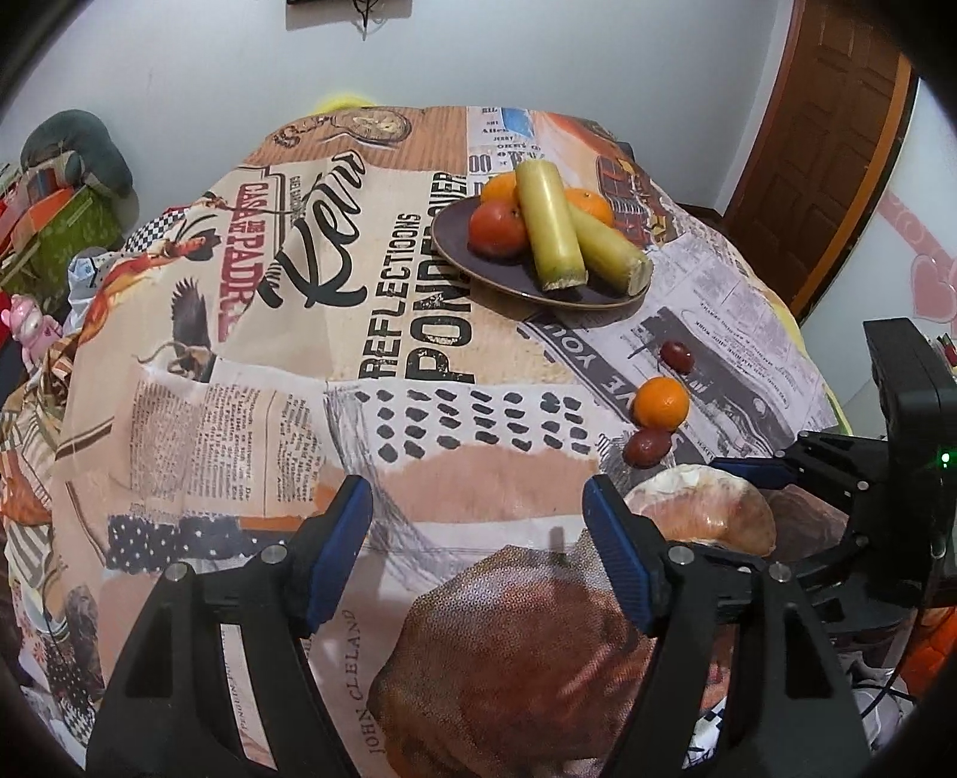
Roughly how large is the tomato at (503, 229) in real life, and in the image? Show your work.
Actual size ~ 4.4 cm
Edges: (468, 234), (525, 226)
Size in the image = sqrt((525 - 468)**2 + (234 - 226)**2) = 58 px
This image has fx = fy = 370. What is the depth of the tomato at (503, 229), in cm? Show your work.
Depth = focal length * actual size / size in the image = 370 * 4.4 / 58 = 28.1 cm
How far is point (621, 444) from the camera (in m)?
0.198
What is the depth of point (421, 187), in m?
0.383
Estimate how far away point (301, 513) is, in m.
0.152
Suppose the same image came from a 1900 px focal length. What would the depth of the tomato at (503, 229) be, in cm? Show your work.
Depth = focal length * actual size / size in the image = 1900 * 4.4 / 58 = 144.1 cm
